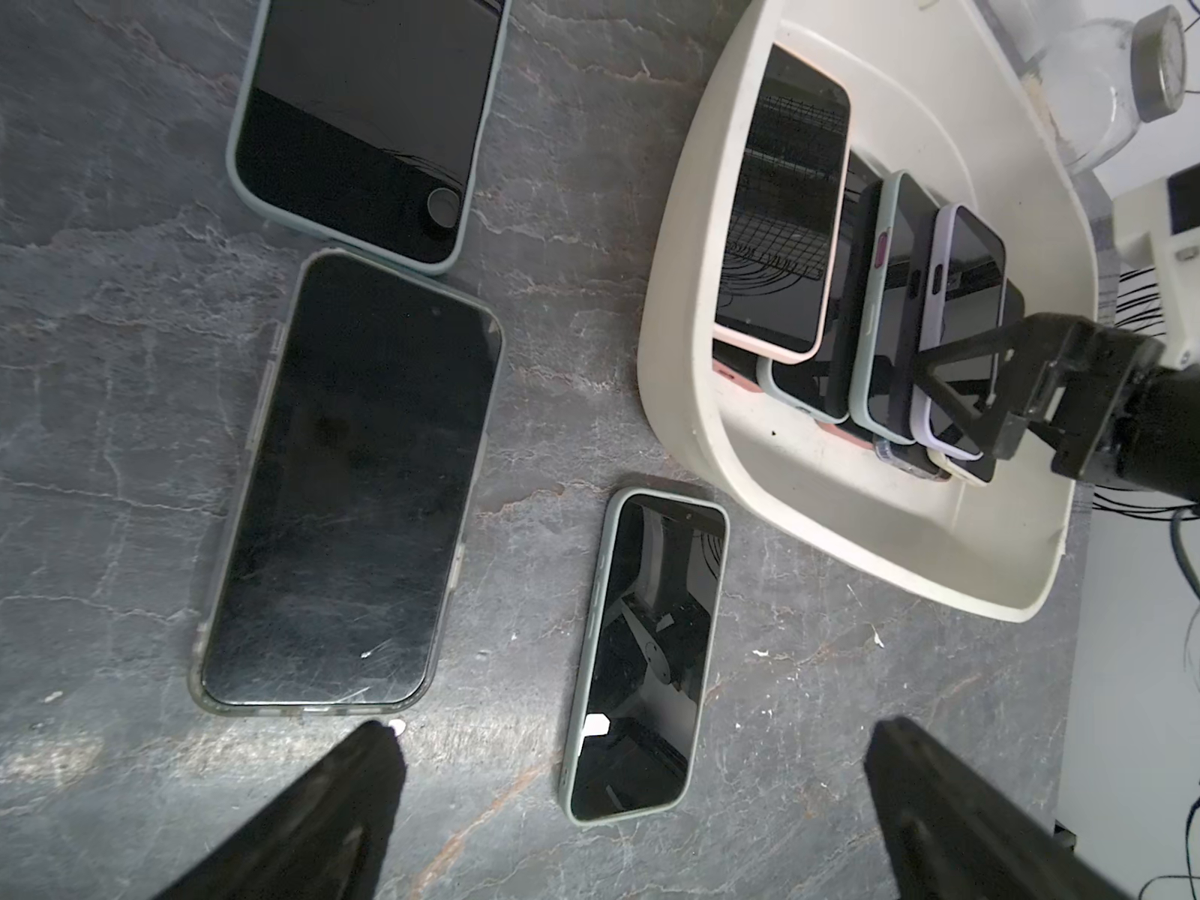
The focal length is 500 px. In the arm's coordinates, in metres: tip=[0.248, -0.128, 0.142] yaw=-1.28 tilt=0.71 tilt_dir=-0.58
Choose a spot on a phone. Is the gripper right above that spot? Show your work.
Phone: pixel (634, 720)
Where the gripper would land: (457, 581)
Error right in the image ≈ 0.086 m
Error up in the image ≈ -0.079 m
Image right, in the arm's axes = (cos(yaw), sin(yaw)) = (cos(-1.28), sin(-1.28)) = (0.287, -0.958)
Image up, in the arm's axes = (-sin(yaw), cos(yaw)) = (0.958, 0.287)
Move = error right · image right + error up · image up = 0.086 · (0.287, -0.958) + (-0.079) · (0.958, 0.287) = (-0.051, -0.105) m
New position = tip + move = (0.248, -0.128) + (-0.051, -0.105) = (0.197, -0.233) m
Length of the move = √((-0.051)² + (-0.105)²) = 0.117 m
Lined up (within 0.02 m)? 0.117 ≥ 0.02, so no
